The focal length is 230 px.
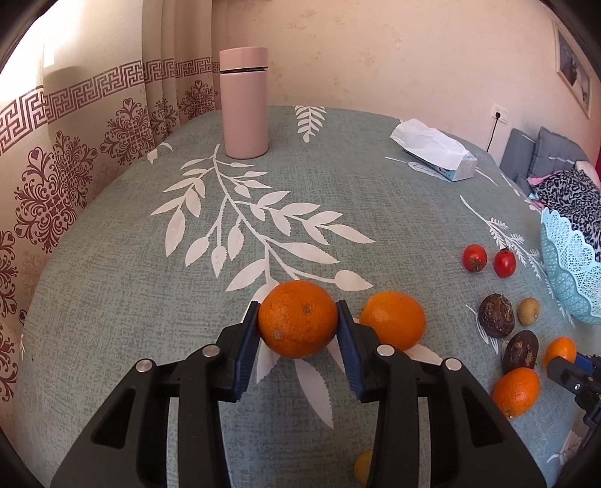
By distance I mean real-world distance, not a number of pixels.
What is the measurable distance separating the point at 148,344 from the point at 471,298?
9.89 inches

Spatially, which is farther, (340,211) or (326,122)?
(326,122)

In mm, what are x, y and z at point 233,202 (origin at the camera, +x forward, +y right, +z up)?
(223, -65, 46)

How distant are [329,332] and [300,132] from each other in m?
0.364

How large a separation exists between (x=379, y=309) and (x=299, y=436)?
0.083 metres

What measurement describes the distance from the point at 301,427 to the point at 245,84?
0.332 metres

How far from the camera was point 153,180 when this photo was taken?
0.779 feet

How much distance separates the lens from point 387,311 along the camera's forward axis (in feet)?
0.388

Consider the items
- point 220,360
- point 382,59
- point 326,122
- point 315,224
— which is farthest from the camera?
point 382,59

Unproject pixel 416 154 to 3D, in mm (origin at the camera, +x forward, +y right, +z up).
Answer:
(307, 185, 146)

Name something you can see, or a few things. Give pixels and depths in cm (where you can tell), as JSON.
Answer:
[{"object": "orange", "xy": [298, 318], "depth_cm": 9.7}, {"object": "grey sofa", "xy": [526, 154]}, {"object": "tissue pack", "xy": [435, 150], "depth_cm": 28.9}, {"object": "pink tumbler", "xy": [244, 104], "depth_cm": 24.9}]

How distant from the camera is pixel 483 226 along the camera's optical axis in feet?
0.752

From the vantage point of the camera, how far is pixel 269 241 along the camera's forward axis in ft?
0.619

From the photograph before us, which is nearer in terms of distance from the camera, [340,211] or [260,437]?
[260,437]

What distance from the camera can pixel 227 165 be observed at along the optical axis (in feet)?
0.902

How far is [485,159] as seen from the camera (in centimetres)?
41.1

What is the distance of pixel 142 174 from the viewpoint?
9.75 inches

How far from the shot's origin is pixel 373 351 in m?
0.077
